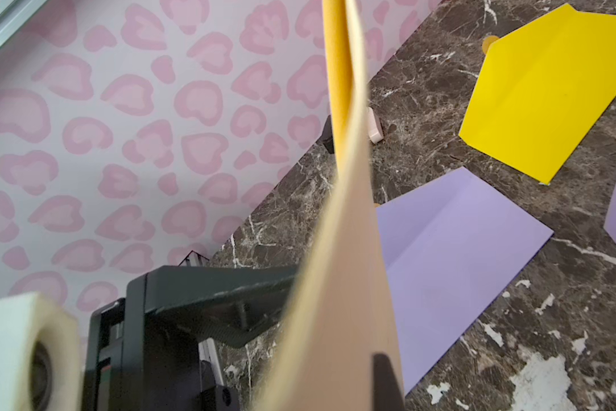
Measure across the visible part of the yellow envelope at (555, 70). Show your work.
Physical size ≈ 14.2 cm
Opposite edges: (509, 34), (605, 108)
Size in pixels = √((605 - 509)² + (108 - 34)²) = 121 px
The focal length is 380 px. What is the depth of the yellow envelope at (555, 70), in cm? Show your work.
Depth = focal length × physical size / size in pixels = 380 × 14.2 / 121 = 44.6 cm
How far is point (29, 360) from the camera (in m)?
0.080
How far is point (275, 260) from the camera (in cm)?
55.1
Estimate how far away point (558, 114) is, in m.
0.422
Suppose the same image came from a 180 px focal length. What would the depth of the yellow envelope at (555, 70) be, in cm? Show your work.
Depth = focal length × physical size / size in pixels = 180 × 14.2 / 121 = 21.1 cm
